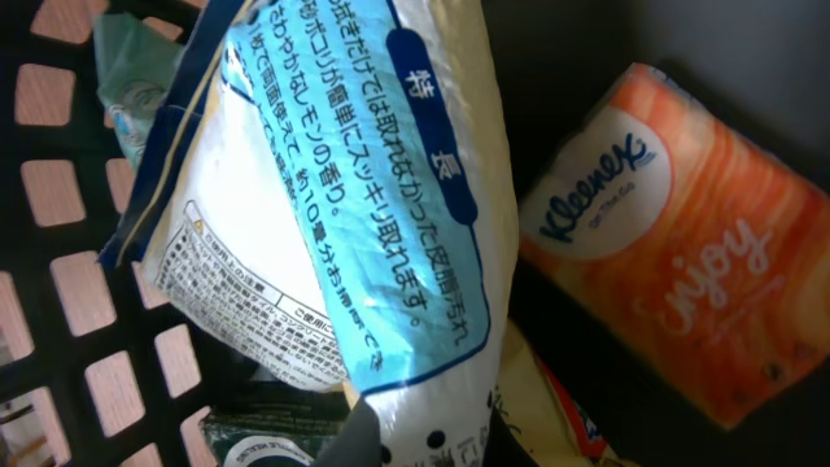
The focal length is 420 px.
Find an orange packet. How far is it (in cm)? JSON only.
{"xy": [676, 226], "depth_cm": 8.9}
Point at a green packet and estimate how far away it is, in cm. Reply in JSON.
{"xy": [136, 56], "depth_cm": 12.1}
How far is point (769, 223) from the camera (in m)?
0.084
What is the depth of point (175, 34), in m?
0.129
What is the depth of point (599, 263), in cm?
9.7
